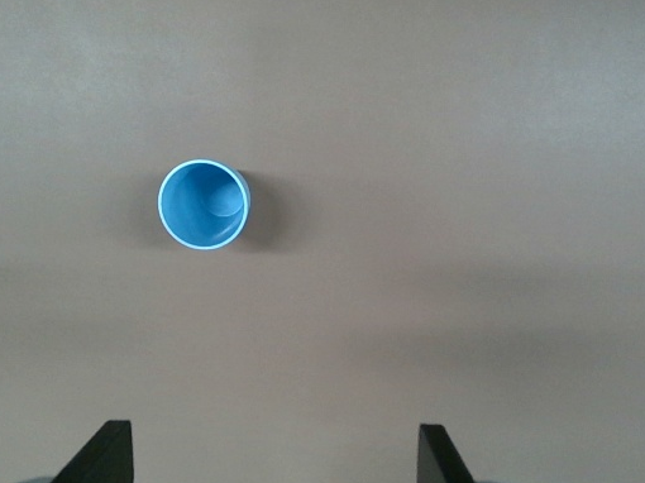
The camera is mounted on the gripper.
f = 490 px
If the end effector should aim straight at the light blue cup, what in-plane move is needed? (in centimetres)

10.2 cm to the left; 7.4 cm up

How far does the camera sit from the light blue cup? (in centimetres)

approximately 52.2 cm

